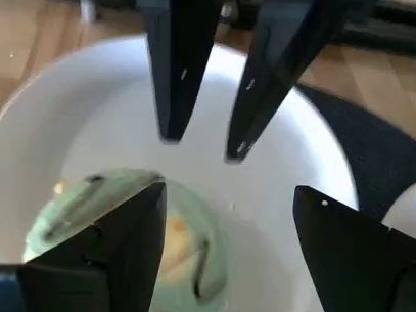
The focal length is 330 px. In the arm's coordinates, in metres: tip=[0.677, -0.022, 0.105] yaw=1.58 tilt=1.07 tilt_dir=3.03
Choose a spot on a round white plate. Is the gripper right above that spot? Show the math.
Round white plate: at (17, 163)
Where the gripper would land: (199, 274)
Gap right in the picture: about -0.092 m
Gap up in the picture: about 0.036 m
Picture right, in the arm's axes = (cos(yaw), sin(yaw)) = (cos(1.58), sin(1.58)) = (-0.009, 1.000)
Picture up, in the arm's axes = (-sin(yaw), cos(yaw)) = (-1.000, -0.009)
Move = gap right * picture right + gap up * picture up = -0.092 * (-0.009, 1.000) + 0.036 * (-1.000, -0.009) = (-0.035, -0.092) m
Target = tip + move = (0.677, -0.022) + (-0.035, -0.092) = (0.642, -0.114) m
Length of the move = sqrt((-0.035)^2 + (-0.092)^2) = 0.098 m
Lined up (within 0.02 m)? 0.098 >= 0.02, so no
